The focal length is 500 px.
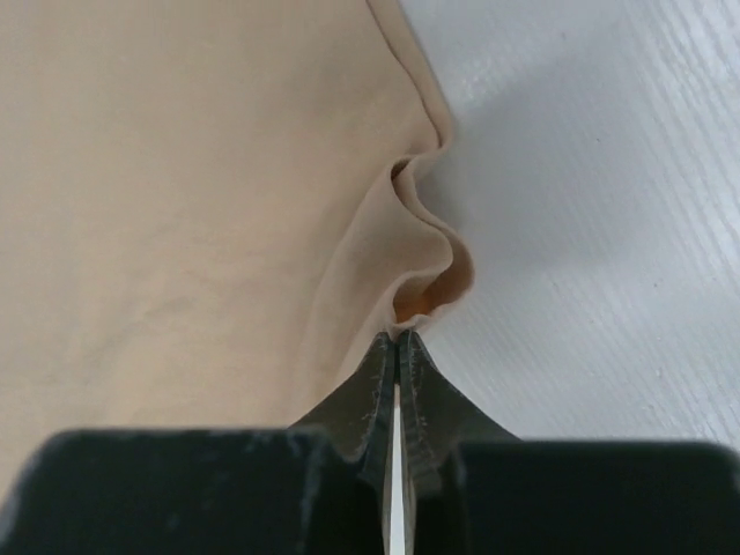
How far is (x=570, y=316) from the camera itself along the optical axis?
0.18 m

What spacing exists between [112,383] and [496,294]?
22.4 centimetres

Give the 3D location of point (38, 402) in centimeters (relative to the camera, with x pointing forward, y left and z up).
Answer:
(32.1, 20.6, -7.8)

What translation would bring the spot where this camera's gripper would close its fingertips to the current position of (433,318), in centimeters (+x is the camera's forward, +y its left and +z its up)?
(3.7, -1.6, 0.3)

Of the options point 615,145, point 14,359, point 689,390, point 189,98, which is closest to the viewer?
point 615,145

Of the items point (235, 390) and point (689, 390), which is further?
point (235, 390)

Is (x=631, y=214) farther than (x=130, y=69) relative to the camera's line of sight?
No

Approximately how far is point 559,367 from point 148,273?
191 mm

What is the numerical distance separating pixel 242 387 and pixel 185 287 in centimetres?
5.7

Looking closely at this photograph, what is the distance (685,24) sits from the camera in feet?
0.44

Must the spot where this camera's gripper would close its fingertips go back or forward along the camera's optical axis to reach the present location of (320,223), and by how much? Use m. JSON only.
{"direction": "forward", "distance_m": 0.051}

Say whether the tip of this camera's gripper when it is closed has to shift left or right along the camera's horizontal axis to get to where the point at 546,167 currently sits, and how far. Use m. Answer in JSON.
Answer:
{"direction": "right", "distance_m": 0.050}

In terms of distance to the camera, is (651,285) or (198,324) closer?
(651,285)

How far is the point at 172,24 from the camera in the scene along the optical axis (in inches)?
7.53

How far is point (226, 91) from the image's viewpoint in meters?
0.19

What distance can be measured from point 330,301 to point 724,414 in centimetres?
15.5

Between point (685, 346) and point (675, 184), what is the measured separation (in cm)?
5.8

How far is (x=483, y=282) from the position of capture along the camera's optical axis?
0.18 m

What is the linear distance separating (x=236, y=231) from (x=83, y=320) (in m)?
0.12

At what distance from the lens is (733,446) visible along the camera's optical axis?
17.5 centimetres

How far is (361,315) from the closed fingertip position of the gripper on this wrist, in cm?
5.5

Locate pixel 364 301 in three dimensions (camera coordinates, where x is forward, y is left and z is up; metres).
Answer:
(0.201, 0.002, -0.009)

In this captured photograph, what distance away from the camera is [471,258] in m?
0.18

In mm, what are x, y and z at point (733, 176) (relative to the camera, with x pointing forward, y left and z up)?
(142, -109, 30)

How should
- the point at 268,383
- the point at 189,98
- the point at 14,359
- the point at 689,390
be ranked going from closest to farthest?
the point at 689,390, the point at 189,98, the point at 268,383, the point at 14,359

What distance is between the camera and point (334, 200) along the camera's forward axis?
0.19 m

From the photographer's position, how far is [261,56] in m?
0.18
